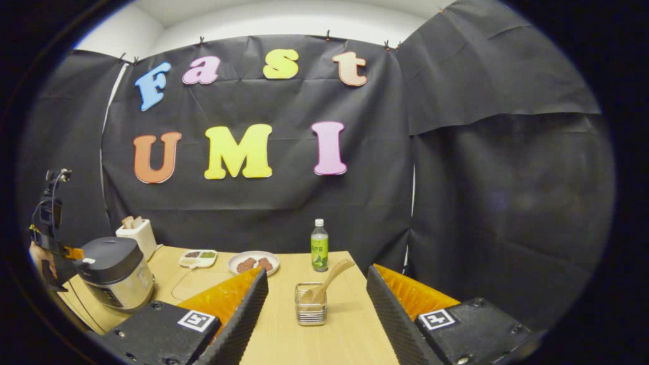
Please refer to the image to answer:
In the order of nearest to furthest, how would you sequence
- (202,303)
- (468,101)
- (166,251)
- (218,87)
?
(202,303)
(468,101)
(166,251)
(218,87)

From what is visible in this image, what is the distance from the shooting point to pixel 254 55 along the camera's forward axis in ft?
2.705

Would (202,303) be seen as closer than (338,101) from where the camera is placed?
Yes

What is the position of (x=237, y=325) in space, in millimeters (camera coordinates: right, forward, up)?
(-41, 66, -77)

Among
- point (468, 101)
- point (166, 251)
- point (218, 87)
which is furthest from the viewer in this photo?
point (218, 87)

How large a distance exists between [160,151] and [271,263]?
0.832 m

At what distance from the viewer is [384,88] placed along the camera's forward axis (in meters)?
0.946

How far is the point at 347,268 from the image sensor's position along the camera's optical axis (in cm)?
40.7

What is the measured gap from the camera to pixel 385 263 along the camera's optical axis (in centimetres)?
100.8

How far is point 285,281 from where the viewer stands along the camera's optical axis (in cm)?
56.7

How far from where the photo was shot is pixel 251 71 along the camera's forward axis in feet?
2.759

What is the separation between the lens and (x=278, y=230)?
948 mm

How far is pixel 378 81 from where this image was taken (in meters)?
0.931

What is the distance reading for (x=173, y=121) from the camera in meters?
0.772

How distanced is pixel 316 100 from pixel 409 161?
0.576 m

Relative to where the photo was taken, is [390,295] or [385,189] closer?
[390,295]

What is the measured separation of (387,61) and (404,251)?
1.246m

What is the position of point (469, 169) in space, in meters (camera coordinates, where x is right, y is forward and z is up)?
(0.556, 0.618, 0.066)

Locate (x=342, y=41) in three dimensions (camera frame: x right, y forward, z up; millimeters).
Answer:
(126, 915, 966)

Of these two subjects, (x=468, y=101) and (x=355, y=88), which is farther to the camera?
(x=355, y=88)

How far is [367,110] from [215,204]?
91.7cm

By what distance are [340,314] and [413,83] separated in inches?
44.92

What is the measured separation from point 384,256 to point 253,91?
120.3 centimetres
